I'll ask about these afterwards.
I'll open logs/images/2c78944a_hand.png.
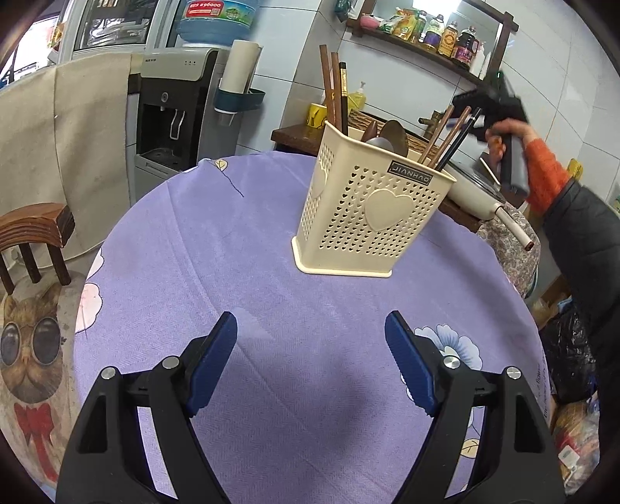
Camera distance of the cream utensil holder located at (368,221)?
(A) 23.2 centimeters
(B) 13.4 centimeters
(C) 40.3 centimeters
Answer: (A) 23.2 centimeters
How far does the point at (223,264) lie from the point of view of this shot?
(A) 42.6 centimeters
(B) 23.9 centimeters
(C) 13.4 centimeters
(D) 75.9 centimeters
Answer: (B) 23.9 centimeters
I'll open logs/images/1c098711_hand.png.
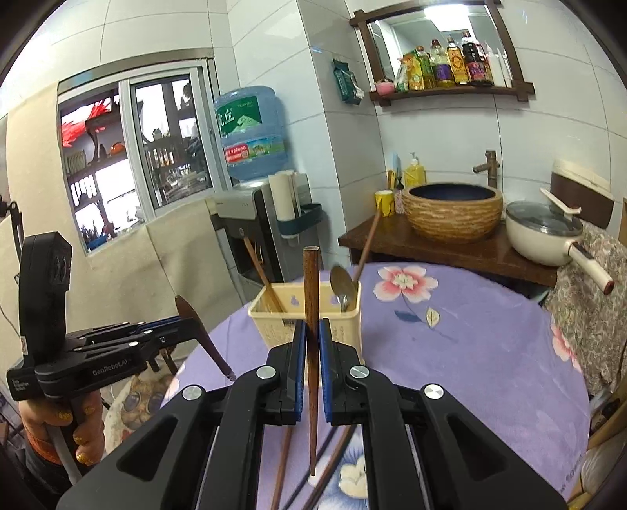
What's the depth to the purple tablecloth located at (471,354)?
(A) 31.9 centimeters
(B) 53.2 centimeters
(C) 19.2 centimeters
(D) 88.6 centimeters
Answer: (A) 31.9 centimeters
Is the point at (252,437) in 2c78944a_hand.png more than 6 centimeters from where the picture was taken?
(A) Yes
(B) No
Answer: (A) Yes
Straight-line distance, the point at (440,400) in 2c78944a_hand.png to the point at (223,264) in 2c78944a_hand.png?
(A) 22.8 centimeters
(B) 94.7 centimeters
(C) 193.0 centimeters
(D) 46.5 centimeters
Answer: (A) 22.8 centimeters
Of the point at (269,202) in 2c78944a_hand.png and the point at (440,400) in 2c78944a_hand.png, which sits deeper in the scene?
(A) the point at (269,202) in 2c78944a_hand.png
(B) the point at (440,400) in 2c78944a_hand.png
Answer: (A) the point at (269,202) in 2c78944a_hand.png
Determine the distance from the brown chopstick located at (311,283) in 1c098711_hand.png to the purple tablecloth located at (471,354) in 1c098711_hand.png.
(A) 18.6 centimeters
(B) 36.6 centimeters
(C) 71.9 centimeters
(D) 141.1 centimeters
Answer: (B) 36.6 centimeters
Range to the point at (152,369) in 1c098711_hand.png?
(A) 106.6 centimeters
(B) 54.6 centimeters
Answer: (B) 54.6 centimeters
